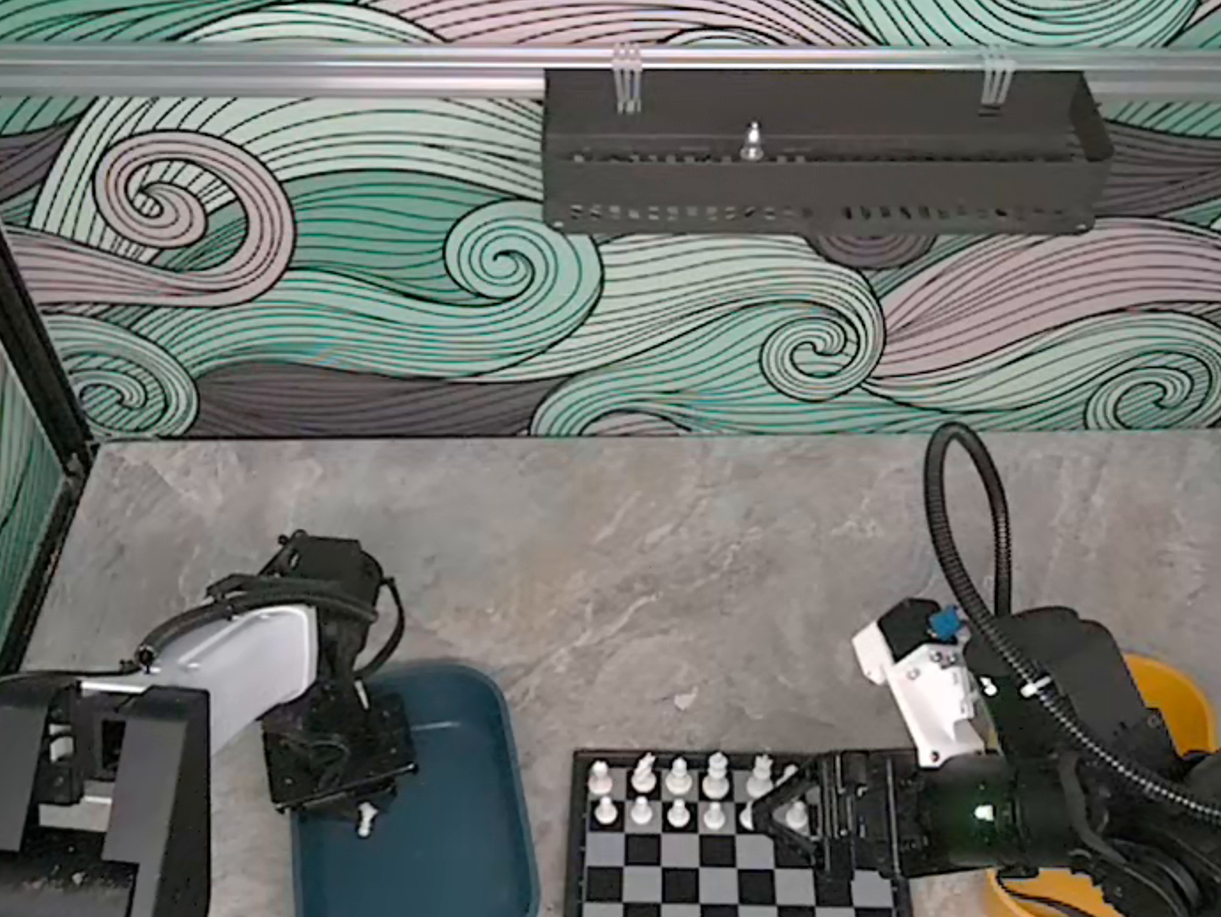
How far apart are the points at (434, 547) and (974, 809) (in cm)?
64.3
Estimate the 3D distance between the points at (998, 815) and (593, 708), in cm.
46.8
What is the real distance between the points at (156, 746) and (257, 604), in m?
0.172
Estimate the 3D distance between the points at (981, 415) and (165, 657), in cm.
88.2
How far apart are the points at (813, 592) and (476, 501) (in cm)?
32.7
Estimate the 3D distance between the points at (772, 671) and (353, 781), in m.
0.372
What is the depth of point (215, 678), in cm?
61.0
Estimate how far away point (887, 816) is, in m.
0.658
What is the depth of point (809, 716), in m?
1.057
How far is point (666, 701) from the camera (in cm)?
106.1
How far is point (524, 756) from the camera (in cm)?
102.5
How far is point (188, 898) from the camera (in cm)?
55.4
